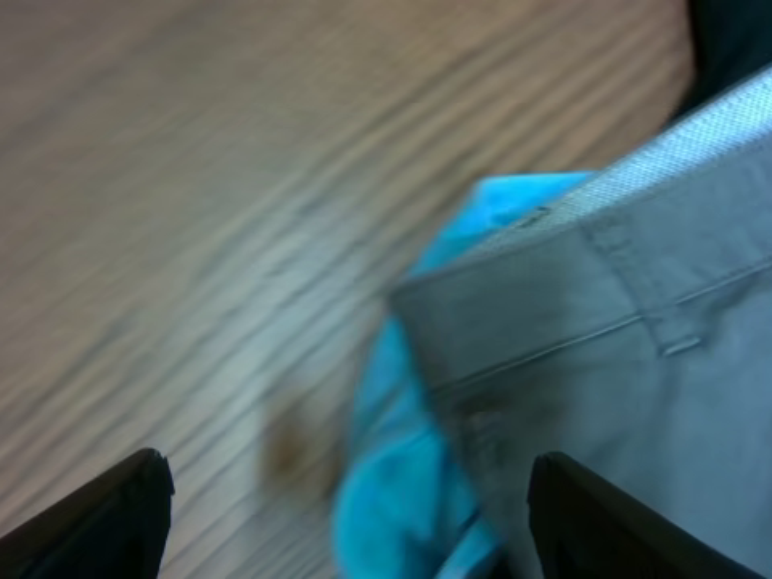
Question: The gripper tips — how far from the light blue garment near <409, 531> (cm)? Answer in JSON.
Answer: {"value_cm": 9.3}

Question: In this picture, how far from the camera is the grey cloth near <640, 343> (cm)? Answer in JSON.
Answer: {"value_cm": 16.2}

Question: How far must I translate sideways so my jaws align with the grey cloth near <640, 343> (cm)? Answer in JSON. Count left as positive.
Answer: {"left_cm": -9.1}

